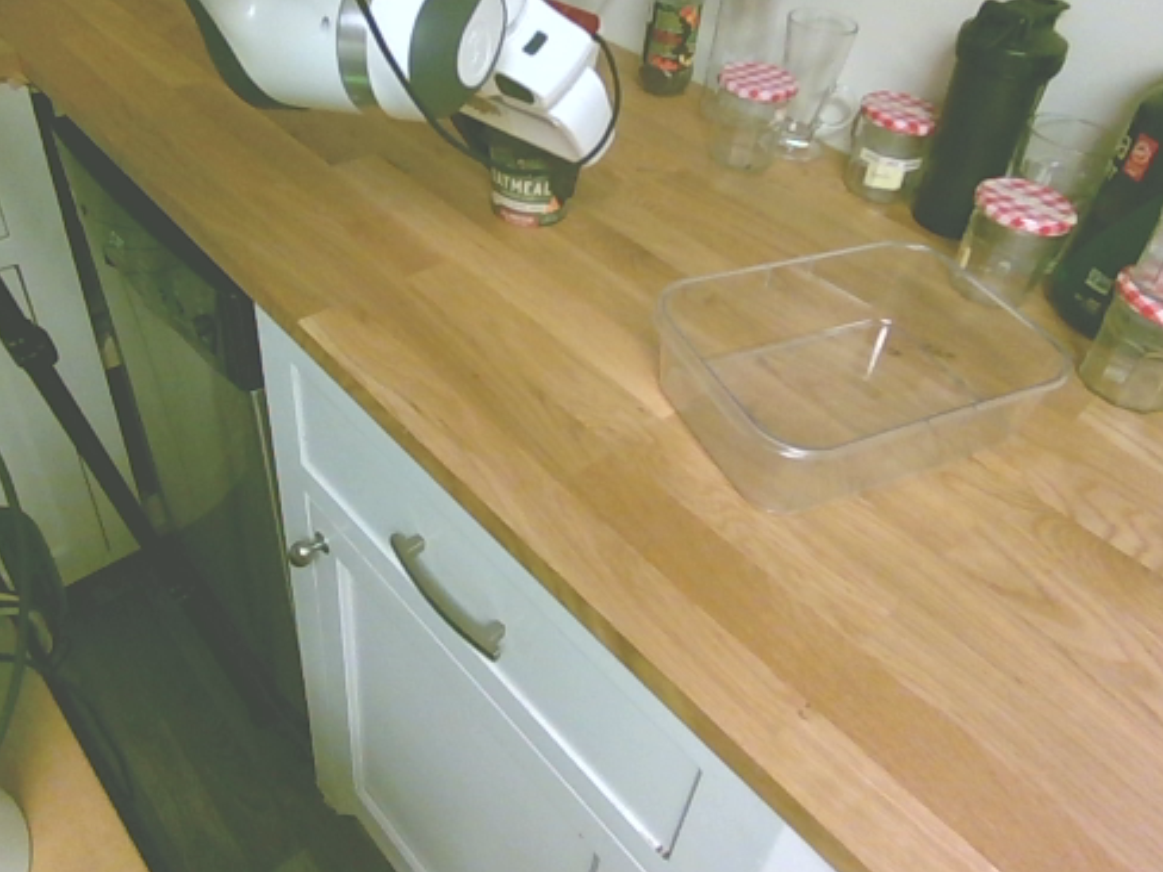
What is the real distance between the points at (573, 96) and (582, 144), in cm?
3.8
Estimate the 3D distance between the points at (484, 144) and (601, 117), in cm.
17.3
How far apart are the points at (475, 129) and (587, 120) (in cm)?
16.3
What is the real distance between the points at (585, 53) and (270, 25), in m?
0.22
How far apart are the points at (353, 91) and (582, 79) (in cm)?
18.6
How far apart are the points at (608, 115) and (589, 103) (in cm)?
2.9
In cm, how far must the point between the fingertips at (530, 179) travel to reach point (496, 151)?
4.2
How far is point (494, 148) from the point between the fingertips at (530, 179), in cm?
4.4
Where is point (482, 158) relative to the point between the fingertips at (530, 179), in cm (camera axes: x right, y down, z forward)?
-4.3, -1.9, -0.5
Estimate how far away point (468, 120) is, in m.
0.80
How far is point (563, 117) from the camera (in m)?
0.67
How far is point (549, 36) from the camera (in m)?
0.66
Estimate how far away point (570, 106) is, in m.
0.68
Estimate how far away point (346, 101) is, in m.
0.57
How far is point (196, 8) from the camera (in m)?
0.56
